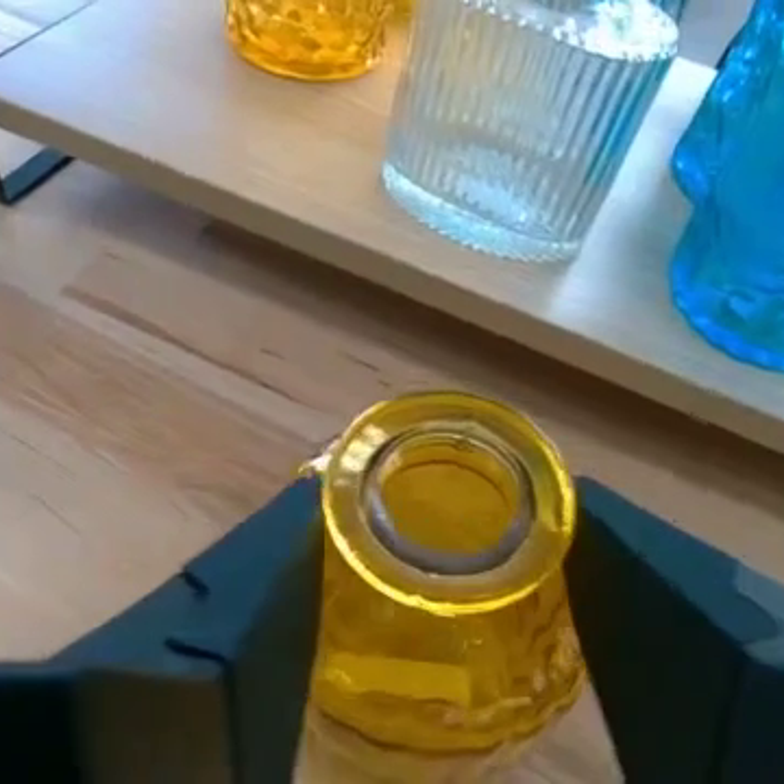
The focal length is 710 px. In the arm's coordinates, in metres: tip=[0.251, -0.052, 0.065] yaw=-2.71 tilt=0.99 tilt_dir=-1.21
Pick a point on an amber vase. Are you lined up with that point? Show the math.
Amber vase: pixel (449, 571)
Where the gripper would land if it went straight down: (441, 514)
Offset right in the image ≈ -0.001 m
Offset up in the image ≈ -0.014 m
Image right, in the arm's axes = (cos(yaw), sin(yaw)) = (cos(-2.71), sin(-2.71)) = (-0.908, -0.418)
Image up, in the arm's axes = (-sin(yaw), cos(yaw)) = (0.418, -0.908)
Move = offset right × image right + offset up × image up = -0.001 × (-0.908, -0.418) + (-0.014) × (0.418, -0.908) = (-0.005, 0.013) m
New position = tip + move = (0.251, -0.052) + (-0.005, 0.013) = (0.246, -0.039) m
Length of the move = √((-0.005)² + 0.013²) = 0.014 m
Lined up (within 0.02 m)? 0.014 < 0.02, so yes
